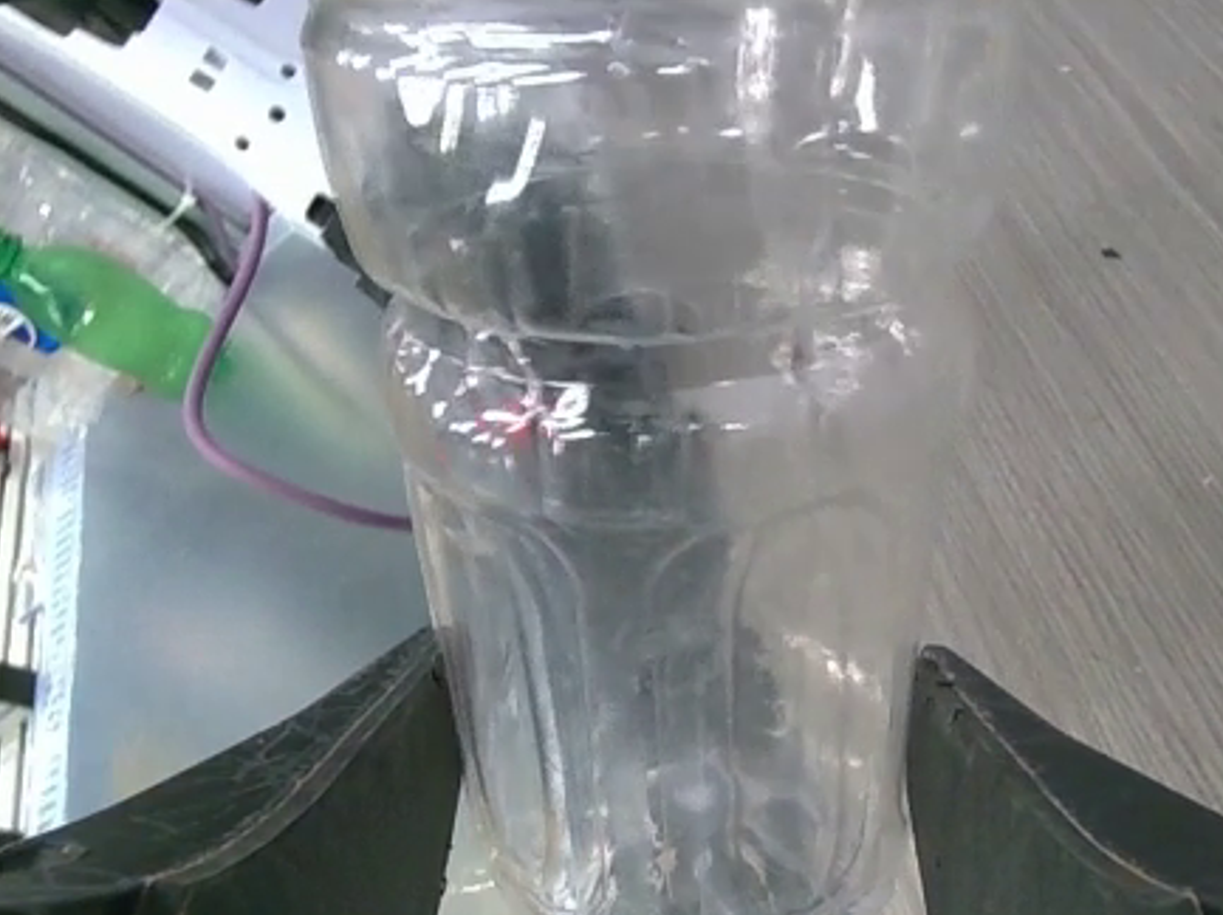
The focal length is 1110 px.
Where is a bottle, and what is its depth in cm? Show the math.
Pixel: (100, 309)
Opposite edges: (56, 340), (104, 254)
Span in pixels = sqrt((104 - 56)^2 + (340 - 254)^2) = 98 px
Actual span ≈ 6.1 cm
Distance from the camera = focal length * actual span / span in pixels = 1110 * 6.1 / 98 = 69.1 cm
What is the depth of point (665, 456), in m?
0.11
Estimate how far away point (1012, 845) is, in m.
0.10
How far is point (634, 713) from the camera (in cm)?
12.5
